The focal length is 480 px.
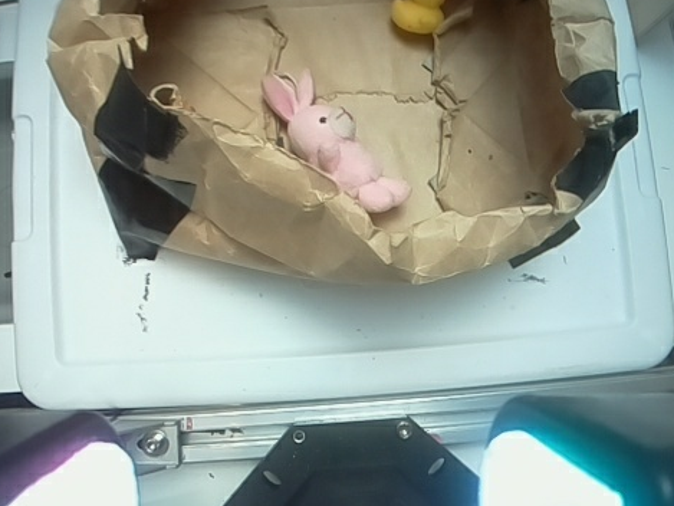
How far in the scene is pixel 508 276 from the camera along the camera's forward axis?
298mm

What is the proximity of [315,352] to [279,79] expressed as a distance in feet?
0.541

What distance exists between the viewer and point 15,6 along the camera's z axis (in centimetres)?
30.1

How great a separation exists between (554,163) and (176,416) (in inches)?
10.67

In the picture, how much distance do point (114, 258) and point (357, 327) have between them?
156 millimetres

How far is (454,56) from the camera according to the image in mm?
309

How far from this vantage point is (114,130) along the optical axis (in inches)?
7.40

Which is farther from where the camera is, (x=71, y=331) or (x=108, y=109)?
(x=71, y=331)

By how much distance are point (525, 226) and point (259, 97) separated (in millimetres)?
184

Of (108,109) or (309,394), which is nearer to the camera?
(108,109)

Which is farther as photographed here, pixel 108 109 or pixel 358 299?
pixel 358 299

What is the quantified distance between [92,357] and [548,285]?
0.283 meters

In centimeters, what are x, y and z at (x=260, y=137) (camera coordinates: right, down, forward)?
(-4.7, -7.2, 29.4)

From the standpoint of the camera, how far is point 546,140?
11.60 inches

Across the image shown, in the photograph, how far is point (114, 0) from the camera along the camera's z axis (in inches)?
7.99

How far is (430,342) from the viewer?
28.9cm

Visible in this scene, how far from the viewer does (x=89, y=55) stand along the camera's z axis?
0.618 feet

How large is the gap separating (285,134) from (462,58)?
124mm

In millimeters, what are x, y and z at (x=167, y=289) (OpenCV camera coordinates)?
(-103, 22, 282)

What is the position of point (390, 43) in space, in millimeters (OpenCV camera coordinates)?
(35, -134, 310)

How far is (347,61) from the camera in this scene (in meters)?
0.307
